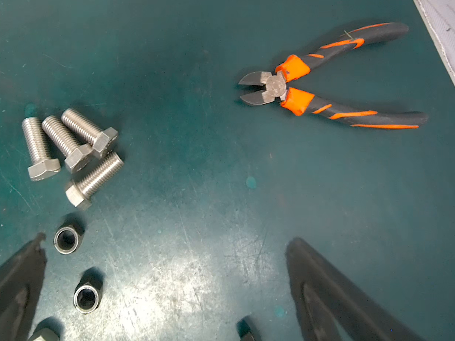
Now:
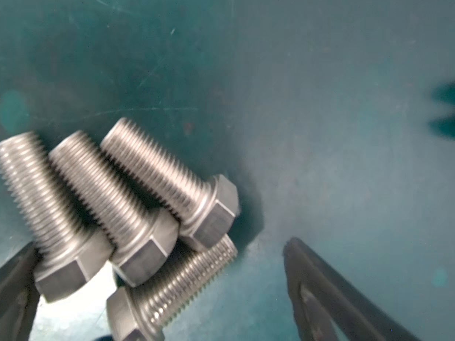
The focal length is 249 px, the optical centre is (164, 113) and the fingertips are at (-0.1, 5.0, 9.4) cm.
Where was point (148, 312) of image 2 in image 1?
[82, 187]
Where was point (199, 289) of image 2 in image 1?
[107, 179]
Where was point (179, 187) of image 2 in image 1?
[90, 131]
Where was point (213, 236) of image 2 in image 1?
[100, 147]
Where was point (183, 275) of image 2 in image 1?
[97, 172]
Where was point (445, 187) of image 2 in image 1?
[239, 128]
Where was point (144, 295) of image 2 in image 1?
[81, 182]
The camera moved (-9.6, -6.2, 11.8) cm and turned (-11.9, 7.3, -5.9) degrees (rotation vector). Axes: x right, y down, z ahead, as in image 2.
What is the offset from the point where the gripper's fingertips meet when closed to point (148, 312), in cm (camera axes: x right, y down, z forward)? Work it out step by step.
In image 1: (82, 187)
Lens distortion: small
With the camera's turn undone = (82, 187) rotated by (11.9, -7.3, 5.9) degrees = (44, 125)
Shift in y = 125 - 312 = -187 px
Pixels from centre = 125 - 113 = 12 px
Depth = (focal length * move down - pixels from centre * move ahead) / shift = (249 * (-6.2) - 12 * 11.8) / (-187) = (-1543.8 - 141.6) / (-187) = -1685.4 / (-187) = 9.0 cm
Right of the camera ≈ -0.6 cm
Down from the camera ≈ 6.7 cm
From the fingertips = (right, down, depth) - fingertips = (-0.6, 6.7, 9.0) - (-0.1, 5.0, 9.4) = (-0.5, 1.7, -0.4) cm
Would the fingertips close on that exact spot? maybe
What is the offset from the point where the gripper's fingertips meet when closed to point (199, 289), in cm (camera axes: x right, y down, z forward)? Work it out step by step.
In image 1: (107, 179)
Lens distortion: small
With the camera's turn undone = (107, 179) rotated by (11.9, -7.3, 5.9) degrees = (71, 119)
Shift in y = 119 - 289 = -170 px
Pixels from centre = 119 - 113 = 6 px
Depth = (focal length * move down - pixels from centre * move ahead) / shift = (249 * (-6.2) - 6 * 11.8) / (-170) = (-1543.8 - 70.8) / (-170) = -1614.6 / (-170) = 9.5 cm
Right of the camera ≈ 1.3 cm
Down from the camera ≈ 6.3 cm
From the fingertips = (right, down, depth) - fingertips = (1.3, 6.3, 9.5) - (-0.1, 5.0, 9.4) = (1.4, 1.3, 0.1) cm
Would the fingertips close on that exact spot? maybe
